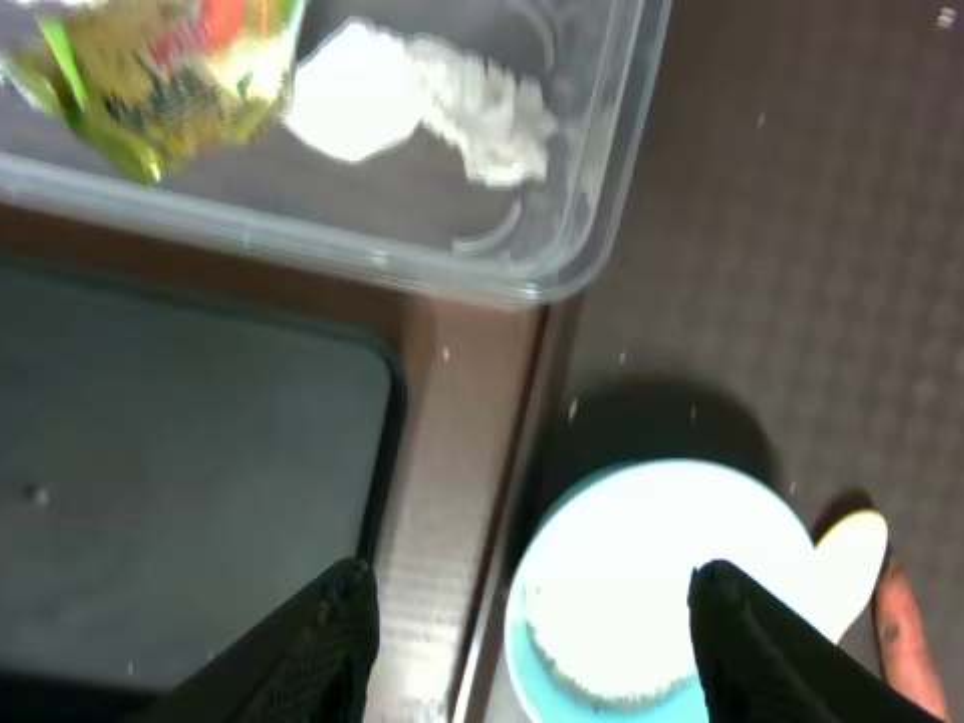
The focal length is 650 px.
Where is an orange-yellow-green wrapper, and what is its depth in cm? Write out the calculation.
Position in the image: (155, 73)
Opposite edges: (19, 92), (290, 92)
Apparent size = 290 − 19 = 271 px
Physical size ≈ 7.8 cm
Distance = focal length × physical size / apparent size = 650 × 7.8 / 271 = 18.7 cm
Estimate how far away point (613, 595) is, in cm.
27.3
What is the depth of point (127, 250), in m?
0.250
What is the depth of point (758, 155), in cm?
27.7
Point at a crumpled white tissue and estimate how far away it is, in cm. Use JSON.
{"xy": [410, 101], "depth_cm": 23.0}
